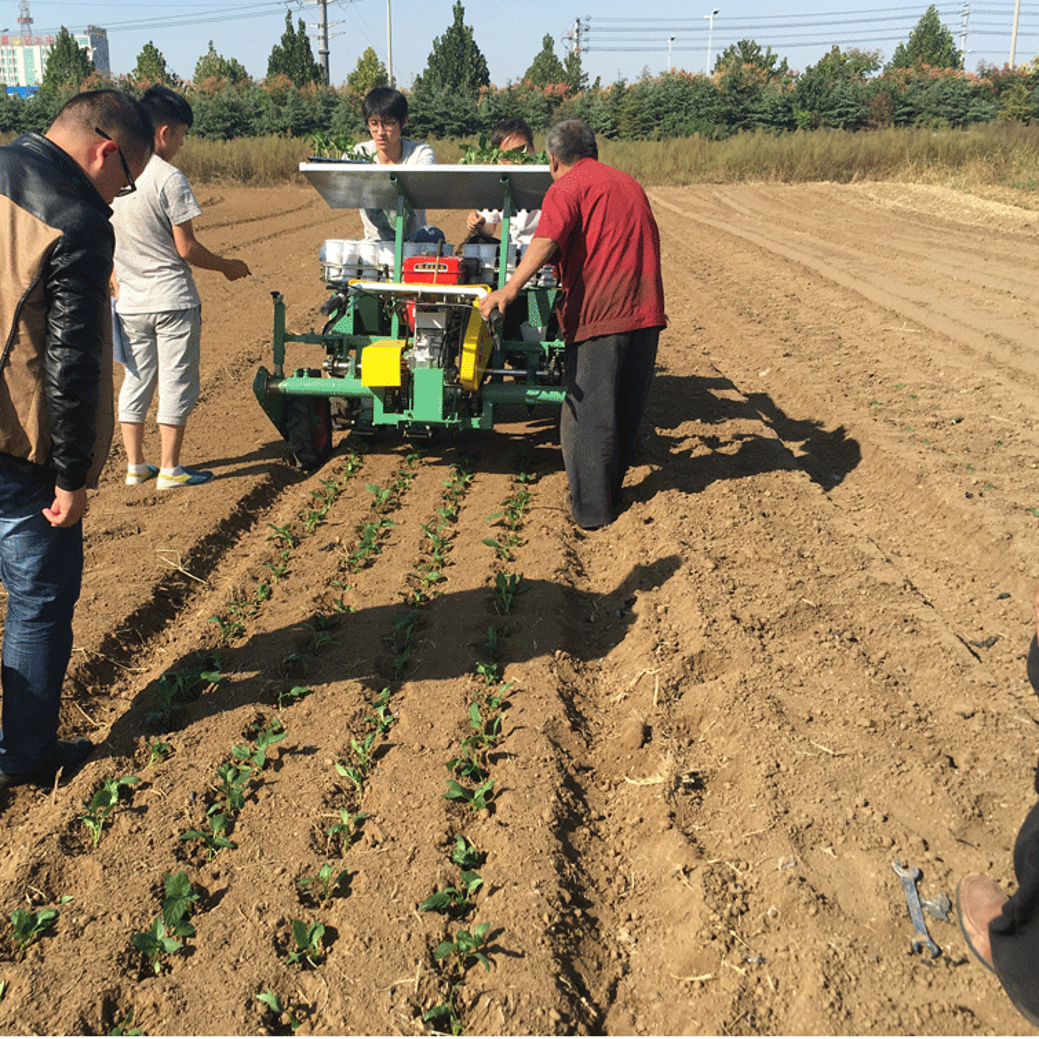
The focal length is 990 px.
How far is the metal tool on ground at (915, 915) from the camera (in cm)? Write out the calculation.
Edge pixels: (906, 867), (930, 957)
Actual size ≈ 24.7 cm
Size in the image = √((930 − 906)² + (957 − 867)²) = 93 px
Distance = focal length × actual size / size in the image = 990 × 24.7 / 93 = 262.9 cm
